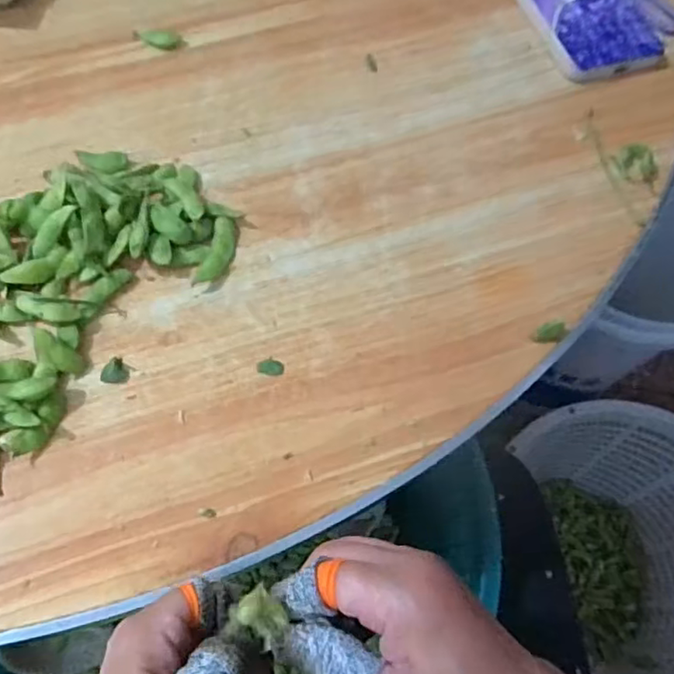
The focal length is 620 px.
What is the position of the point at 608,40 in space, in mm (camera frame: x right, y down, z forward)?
(192, -209, 499)

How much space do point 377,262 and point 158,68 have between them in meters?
0.21

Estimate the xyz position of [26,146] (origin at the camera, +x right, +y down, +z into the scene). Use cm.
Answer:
(-20.3, -12.2, 40.2)

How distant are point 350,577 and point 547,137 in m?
0.34

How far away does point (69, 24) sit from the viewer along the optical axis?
1.505 feet

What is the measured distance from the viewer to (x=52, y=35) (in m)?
0.45

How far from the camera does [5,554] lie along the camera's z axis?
281mm

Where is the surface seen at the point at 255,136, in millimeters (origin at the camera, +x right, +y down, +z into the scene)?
(-56, -131, 428)

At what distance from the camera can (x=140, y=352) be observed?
342 millimetres

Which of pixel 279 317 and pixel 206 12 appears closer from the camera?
pixel 279 317

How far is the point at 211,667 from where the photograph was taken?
0.22m

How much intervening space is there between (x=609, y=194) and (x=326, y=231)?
0.631 feet

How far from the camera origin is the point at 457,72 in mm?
476

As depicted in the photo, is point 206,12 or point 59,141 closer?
point 59,141

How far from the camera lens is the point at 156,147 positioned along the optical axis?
16.19 inches

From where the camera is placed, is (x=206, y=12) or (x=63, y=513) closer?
(x=63, y=513)

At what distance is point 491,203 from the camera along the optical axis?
42.0cm

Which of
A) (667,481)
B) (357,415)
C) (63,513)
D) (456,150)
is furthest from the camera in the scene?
(667,481)

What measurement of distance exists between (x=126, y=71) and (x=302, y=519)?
1.093 feet

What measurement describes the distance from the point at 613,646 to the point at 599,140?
90.8 cm

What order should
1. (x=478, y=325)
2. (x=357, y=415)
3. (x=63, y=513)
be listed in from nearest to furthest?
(x=63, y=513)
(x=357, y=415)
(x=478, y=325)

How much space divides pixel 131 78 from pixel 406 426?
30.5 centimetres

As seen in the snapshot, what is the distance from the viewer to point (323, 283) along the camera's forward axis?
0.38m
